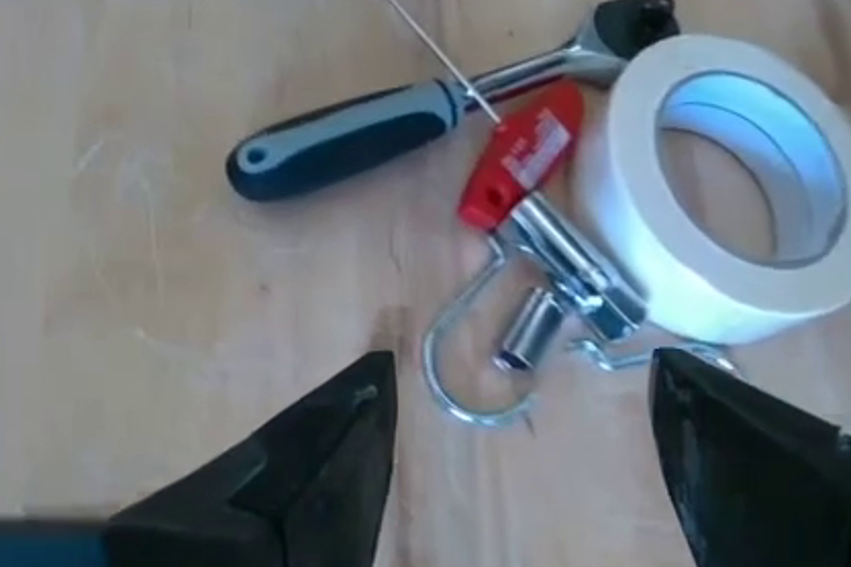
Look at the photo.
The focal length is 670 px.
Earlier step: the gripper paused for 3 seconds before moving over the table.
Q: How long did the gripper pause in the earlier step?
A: The gripper paused for 3 seconds.
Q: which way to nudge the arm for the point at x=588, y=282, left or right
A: right
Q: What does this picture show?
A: A ratchet, a red-handled tool, a roll of white tape and several small metal parts lie on a wooden surface in front of two black gripper fingers.
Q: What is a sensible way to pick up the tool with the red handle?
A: Grip it by its handle
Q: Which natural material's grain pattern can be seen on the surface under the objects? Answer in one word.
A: Wood
